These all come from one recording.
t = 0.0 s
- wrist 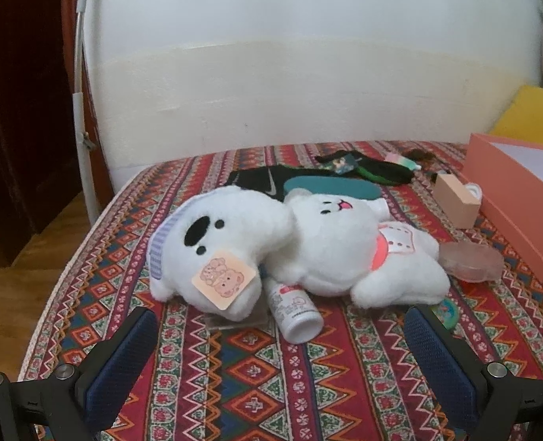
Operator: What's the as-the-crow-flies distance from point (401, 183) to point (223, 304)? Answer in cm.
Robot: 44.0
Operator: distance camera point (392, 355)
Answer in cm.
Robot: 21.2
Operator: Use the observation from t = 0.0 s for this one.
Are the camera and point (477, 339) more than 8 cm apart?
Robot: Yes.
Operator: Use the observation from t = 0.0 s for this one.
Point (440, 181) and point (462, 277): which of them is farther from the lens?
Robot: point (440, 181)
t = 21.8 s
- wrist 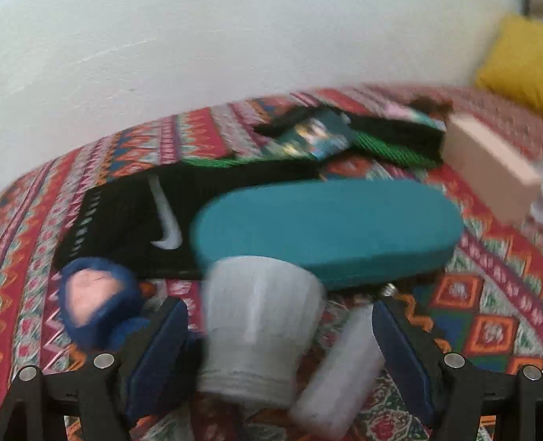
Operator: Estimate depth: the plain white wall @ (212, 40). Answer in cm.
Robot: 41.8
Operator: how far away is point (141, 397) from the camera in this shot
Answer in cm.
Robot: 5.3
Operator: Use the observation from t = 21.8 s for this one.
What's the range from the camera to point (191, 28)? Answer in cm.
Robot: 38.8
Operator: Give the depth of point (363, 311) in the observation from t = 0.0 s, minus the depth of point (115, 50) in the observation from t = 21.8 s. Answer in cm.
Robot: -9.5
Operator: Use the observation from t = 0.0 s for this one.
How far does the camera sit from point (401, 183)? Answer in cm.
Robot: 47.4
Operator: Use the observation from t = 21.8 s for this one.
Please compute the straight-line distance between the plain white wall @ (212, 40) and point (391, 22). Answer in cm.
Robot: 46.8
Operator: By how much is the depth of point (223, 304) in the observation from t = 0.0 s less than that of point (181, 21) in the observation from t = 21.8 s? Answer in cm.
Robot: 16.3
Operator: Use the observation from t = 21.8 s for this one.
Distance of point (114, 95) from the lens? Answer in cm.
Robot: 42.2
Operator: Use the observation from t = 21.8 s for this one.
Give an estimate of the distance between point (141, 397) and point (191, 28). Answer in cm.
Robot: 57.2
